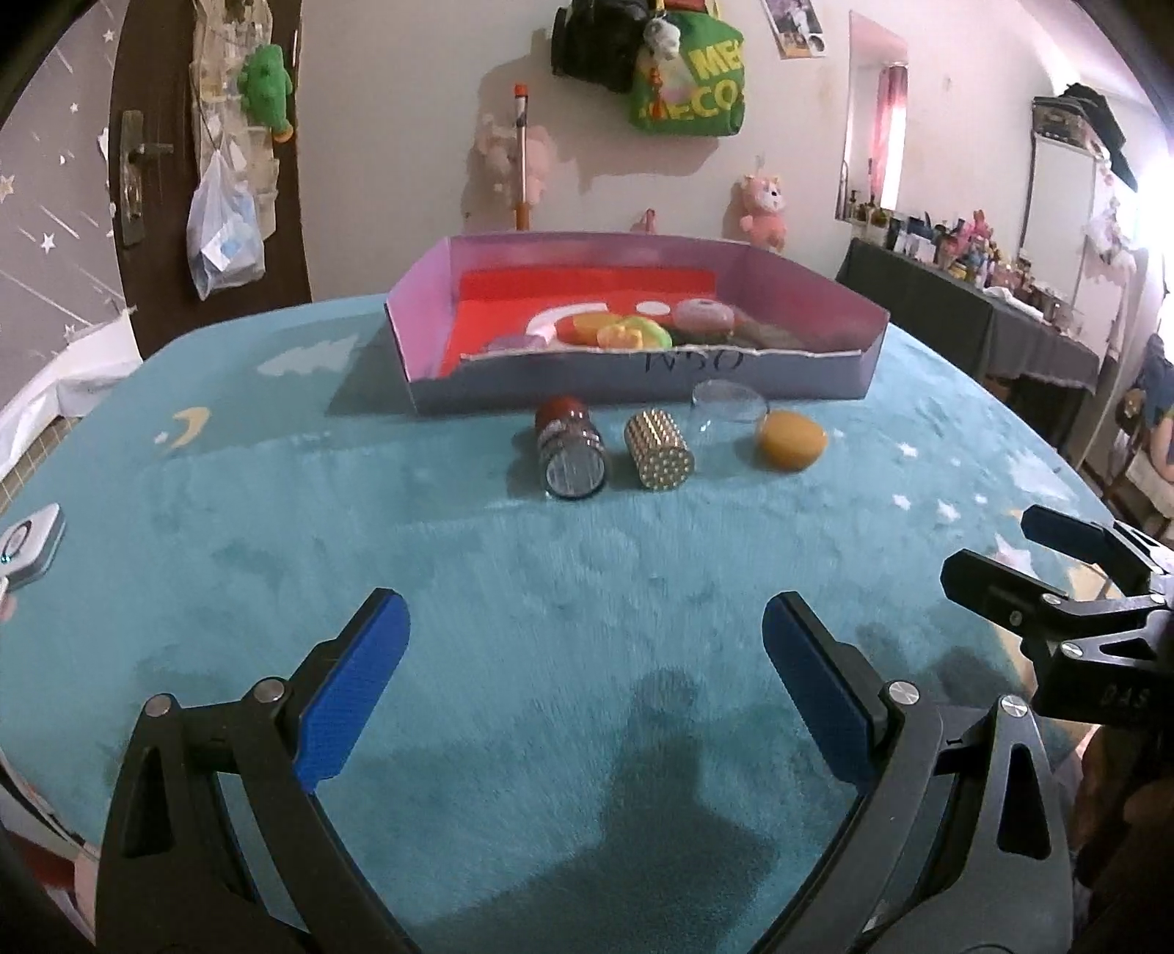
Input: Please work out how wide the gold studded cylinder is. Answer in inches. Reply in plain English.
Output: Roughly 0.9 inches.
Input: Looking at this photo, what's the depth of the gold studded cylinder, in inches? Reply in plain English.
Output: Close to 7.4 inches.
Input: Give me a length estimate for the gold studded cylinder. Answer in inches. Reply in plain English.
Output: Roughly 1.5 inches.
